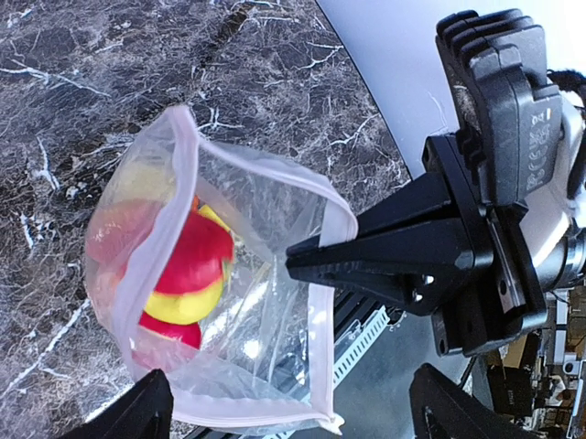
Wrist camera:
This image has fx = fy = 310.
Relative to the camera, the spot at pixel (93, 390) sits at a depth of 11.0 inches.
Relative to the camera, the spot at pixel (400, 222) sits at a depth of 4.9 inches.
Relative to the camera, the spot at pixel (342, 26) sits at a depth of 25.2 inches.
Relative to the camera, the spot at pixel (25, 116) sits at a depth of 10.6 inches.
Relative to the camera, the spot at pixel (149, 44) sits at a depth of 14.7 inches.
Relative to the camera, the spot at pixel (255, 13) sits at a depth of 19.5 inches.
The spot at pixel (60, 253) is at a depth of 11.2 inches.
The spot at pixel (400, 222) and the spot at pixel (255, 13) are 21.5 inches apart.
